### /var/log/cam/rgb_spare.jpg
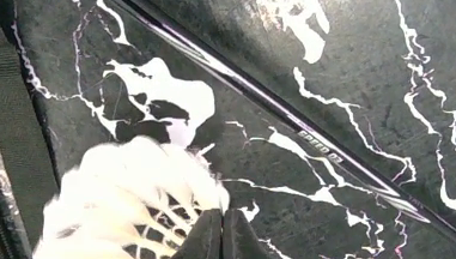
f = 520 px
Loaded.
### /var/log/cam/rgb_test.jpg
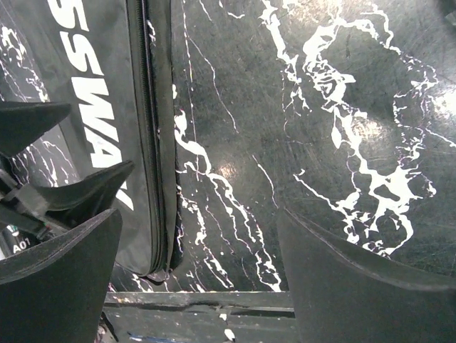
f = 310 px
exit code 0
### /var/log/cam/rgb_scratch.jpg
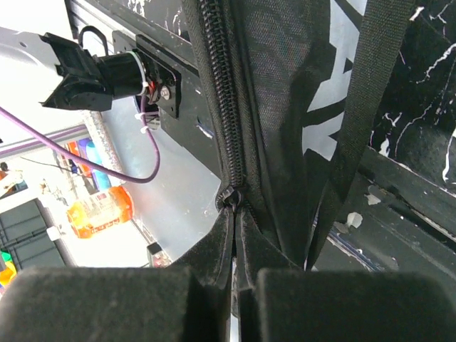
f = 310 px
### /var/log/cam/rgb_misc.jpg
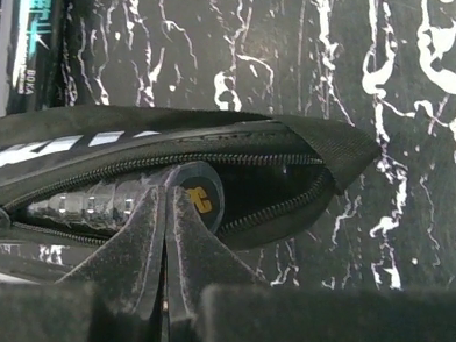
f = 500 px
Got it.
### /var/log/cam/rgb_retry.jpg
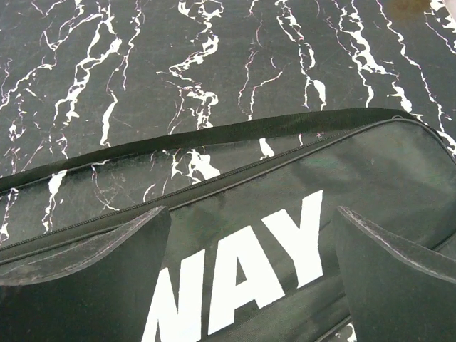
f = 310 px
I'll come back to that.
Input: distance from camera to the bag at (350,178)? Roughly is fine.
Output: 230 mm
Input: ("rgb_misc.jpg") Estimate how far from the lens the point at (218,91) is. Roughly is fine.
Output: 436 mm
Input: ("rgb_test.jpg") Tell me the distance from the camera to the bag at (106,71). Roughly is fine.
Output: 298 mm
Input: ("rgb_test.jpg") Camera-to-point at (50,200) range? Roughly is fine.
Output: 184 mm
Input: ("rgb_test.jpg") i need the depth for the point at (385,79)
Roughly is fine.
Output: 206 mm
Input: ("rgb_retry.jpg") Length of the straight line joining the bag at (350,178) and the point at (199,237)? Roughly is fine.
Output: 122 mm
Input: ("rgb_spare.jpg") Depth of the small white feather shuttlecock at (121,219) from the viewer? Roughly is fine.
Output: 161 mm
